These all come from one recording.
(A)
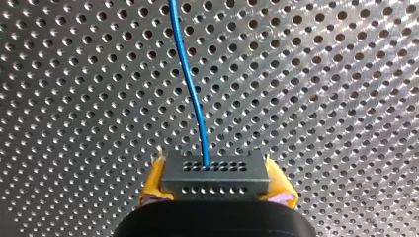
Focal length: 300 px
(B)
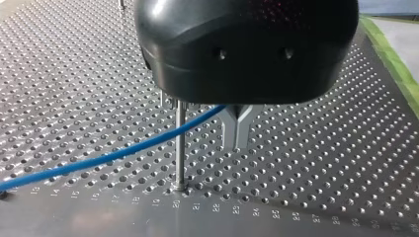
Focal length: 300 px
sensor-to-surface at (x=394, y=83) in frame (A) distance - 0.299 m.
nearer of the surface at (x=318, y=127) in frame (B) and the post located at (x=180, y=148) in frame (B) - The post located at (x=180, y=148) in frame (B).
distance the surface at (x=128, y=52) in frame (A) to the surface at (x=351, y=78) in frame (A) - 0.223 m.
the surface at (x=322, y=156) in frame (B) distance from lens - 0.367 m.
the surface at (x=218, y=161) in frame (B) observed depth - 0.351 m.
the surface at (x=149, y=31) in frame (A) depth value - 0.290 m.
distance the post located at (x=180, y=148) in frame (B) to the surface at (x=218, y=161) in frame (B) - 0.084 m.
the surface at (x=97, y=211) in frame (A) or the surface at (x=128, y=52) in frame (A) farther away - The surface at (x=97, y=211) in frame (A).
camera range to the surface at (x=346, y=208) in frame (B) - 0.311 m.
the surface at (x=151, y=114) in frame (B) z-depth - 0.403 m.
